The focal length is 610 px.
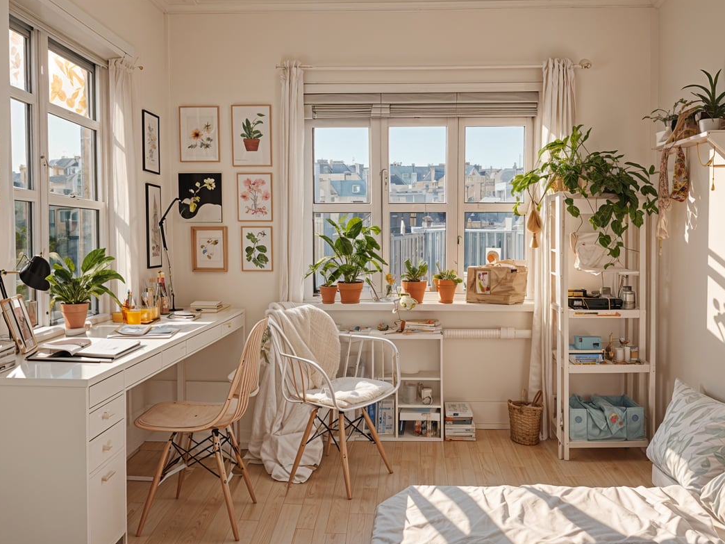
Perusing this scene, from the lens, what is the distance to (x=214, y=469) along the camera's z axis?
11.4 ft

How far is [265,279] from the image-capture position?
4115 millimetres

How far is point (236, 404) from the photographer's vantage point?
9.43ft

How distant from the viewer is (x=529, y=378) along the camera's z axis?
3997mm

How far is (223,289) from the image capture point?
4145 millimetres

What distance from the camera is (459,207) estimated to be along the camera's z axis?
13.6 feet

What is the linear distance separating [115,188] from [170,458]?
1592mm

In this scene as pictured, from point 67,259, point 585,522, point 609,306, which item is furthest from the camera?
point 609,306

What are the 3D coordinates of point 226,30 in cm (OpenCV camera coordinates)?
(-90, -159, 403)

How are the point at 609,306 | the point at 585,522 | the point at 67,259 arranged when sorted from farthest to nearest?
the point at 609,306, the point at 67,259, the point at 585,522

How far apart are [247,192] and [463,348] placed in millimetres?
1777

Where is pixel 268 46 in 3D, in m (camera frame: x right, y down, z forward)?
(-0.62, -1.48, 4.03)

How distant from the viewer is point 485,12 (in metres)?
3.95

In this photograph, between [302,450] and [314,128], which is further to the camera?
[314,128]

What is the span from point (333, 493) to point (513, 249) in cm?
203

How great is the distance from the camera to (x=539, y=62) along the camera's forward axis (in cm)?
395

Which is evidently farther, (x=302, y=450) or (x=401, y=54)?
(x=401, y=54)

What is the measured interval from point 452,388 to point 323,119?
6.58 ft

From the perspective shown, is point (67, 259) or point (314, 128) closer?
point (67, 259)

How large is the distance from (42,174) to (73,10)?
794mm

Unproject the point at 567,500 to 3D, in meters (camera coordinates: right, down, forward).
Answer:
(0.74, 0.82, 2.20)

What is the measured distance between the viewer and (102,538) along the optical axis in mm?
2330

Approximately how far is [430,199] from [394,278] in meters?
0.59
